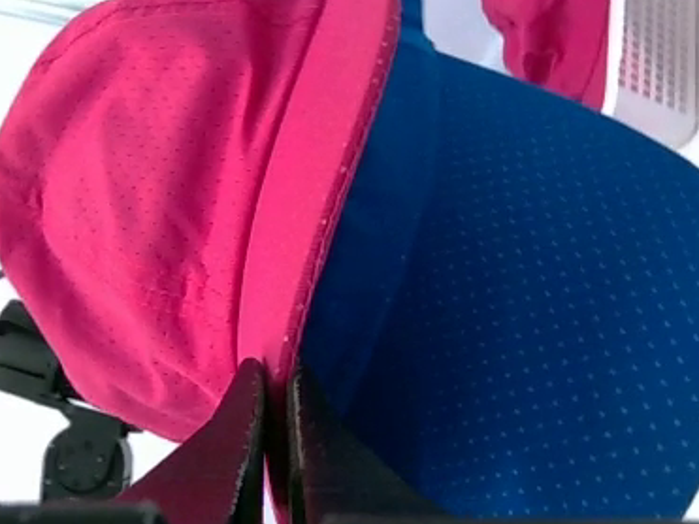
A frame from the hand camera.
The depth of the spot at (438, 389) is 16.7 cm.
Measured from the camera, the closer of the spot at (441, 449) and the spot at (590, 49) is the spot at (441, 449).
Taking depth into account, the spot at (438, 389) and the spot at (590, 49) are 58.9 cm apart.
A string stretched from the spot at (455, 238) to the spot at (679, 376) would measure 5.7 cm.
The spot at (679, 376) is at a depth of 16.4 cm.
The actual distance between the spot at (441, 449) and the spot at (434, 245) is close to 4.8 cm.
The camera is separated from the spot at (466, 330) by 17.2 cm.
